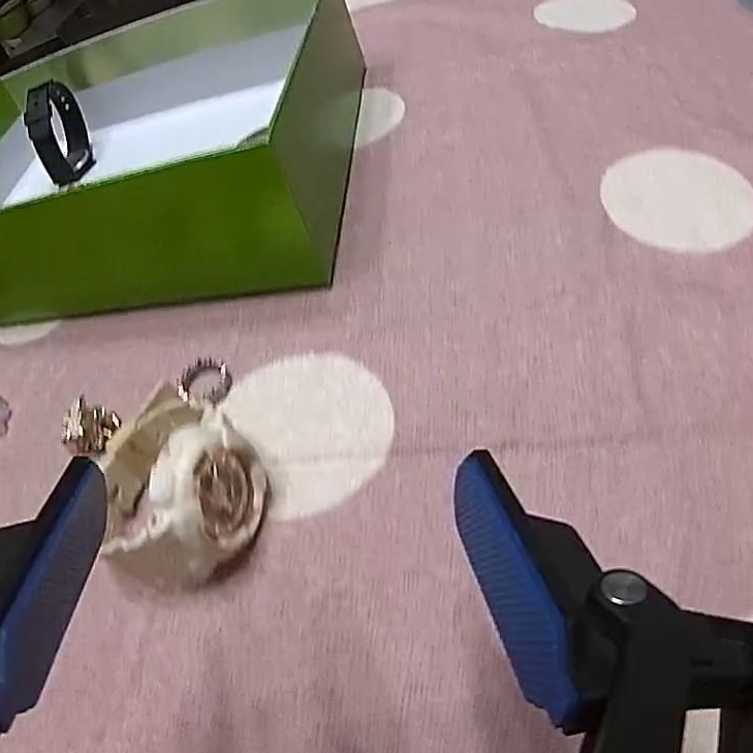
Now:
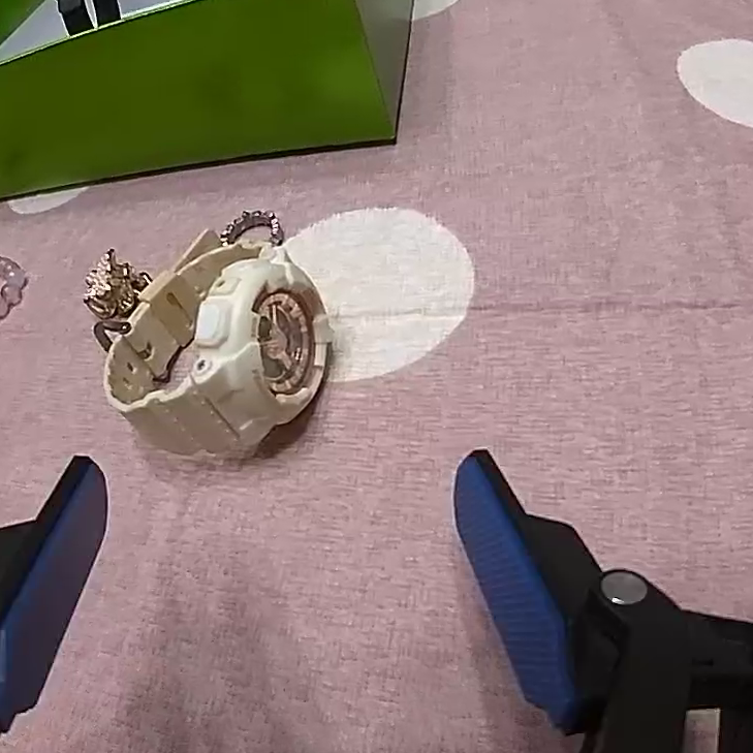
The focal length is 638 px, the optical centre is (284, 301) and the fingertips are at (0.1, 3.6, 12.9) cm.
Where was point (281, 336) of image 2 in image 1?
[222, 487]
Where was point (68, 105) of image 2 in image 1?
[40, 253]
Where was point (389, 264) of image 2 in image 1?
[322, 411]
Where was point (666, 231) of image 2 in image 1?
[572, 369]
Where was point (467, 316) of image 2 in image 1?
[386, 460]
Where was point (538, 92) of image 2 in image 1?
[465, 225]
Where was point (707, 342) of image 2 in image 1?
[600, 476]
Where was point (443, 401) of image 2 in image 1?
[363, 536]
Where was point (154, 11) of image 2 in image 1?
[112, 178]
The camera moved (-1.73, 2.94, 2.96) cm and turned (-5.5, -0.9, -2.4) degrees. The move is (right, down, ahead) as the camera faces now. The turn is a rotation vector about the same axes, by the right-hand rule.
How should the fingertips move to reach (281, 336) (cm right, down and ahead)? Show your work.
Same point in image 1: (222, 487)
Lens distortion: too large to triangulate
Depth by eye ≈ 16.2 cm
Right of the camera = (x − centre x) × depth / focal length = (281 − 284) × 16.2 / 638 = -0.1 cm
Down from the camera = (y − centre y) × depth / focal length = (336 − 301) × 16.2 / 638 = 0.9 cm
Offset = (right, down, depth) − fingertips = (-0.1, 0.9, 16.2) − (0.1, 3.6, 12.9) = (-0.2, -2.7, 3.3) cm
Would the fingertips close on that exact spot? no
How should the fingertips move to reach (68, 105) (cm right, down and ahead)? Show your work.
Same point in image 1: (40, 253)
Lens distortion: too large to triangulate
Depth by eye ≈ 25.1 cm
Right of the camera ≈ -9.2 cm
Down from the camera ≈ -8.3 cm
Offset = (right, down, depth) − fingertips = (-9.2, -8.3, 25.1) − (0.1, 3.6, 12.9) = (-9.3, -11.9, 12.2) cm
Would the fingertips close on that exact spot? no
